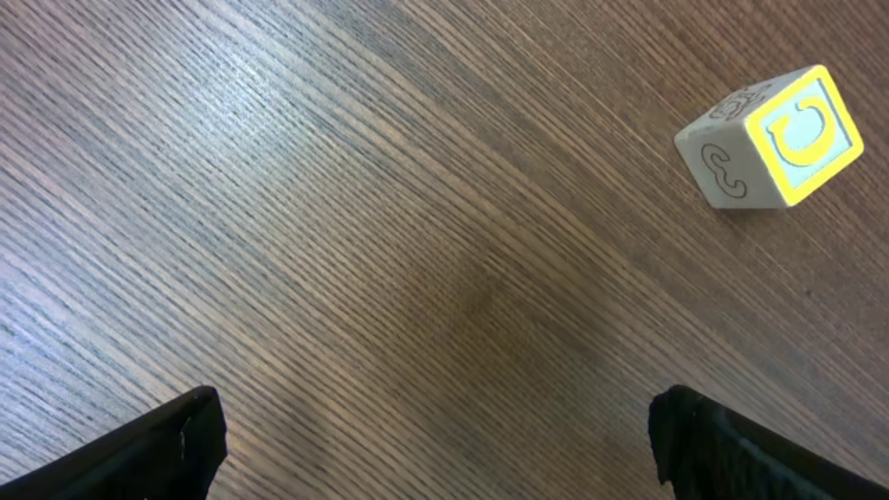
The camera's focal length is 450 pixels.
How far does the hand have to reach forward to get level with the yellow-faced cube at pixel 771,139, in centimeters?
5.5 cm
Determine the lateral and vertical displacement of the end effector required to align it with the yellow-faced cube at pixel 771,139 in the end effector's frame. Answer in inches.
right by 3.6 in, up by 1.8 in
